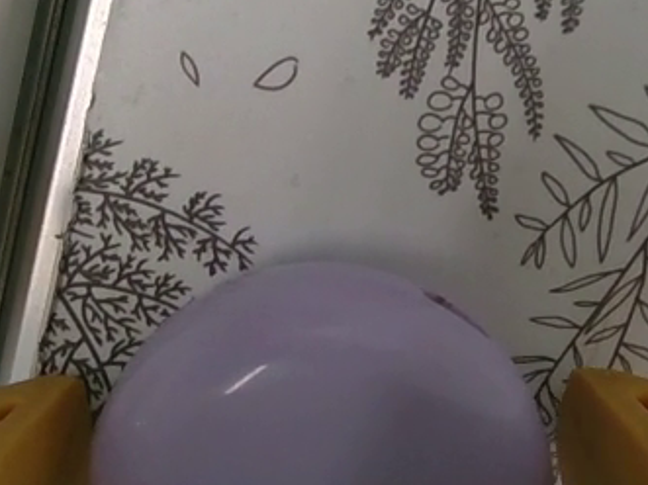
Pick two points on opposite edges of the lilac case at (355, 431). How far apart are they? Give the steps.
Real size ~ 4.6 cm
Opposite edges: (96, 431), (543, 431)
Apparent size = 543 - 96 = 447 px
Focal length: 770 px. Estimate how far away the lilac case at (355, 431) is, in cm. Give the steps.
Depth = focal length * real size / apparent size = 770 * 4.6 / 447 = 7.9 cm
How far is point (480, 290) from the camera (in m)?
0.091
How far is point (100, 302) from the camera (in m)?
0.091
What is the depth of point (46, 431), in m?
0.080
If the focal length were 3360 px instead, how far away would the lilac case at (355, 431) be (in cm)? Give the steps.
Depth = focal length * real size / apparent size = 3360 * 4.6 / 447 = 34.6 cm
